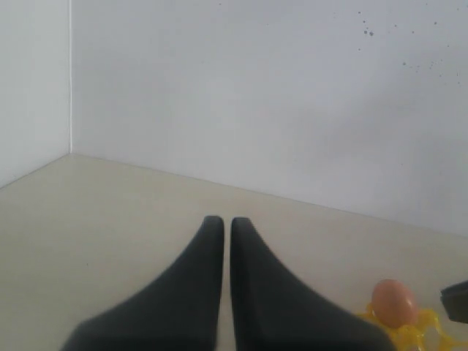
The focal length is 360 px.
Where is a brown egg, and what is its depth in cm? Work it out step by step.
Position in the image: (393, 303)
Endpoints: (388, 279), (399, 326)
Size in pixels = √((399 − 388)² + (326 − 279)²) = 48 px
Actual size ≈ 5.0 cm
Distance = focal length × actual size ÷ size in pixels = 360 × 5.0 ÷ 48 = 37.5 cm
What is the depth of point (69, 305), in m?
0.391
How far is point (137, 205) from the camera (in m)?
0.607
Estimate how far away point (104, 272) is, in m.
0.445
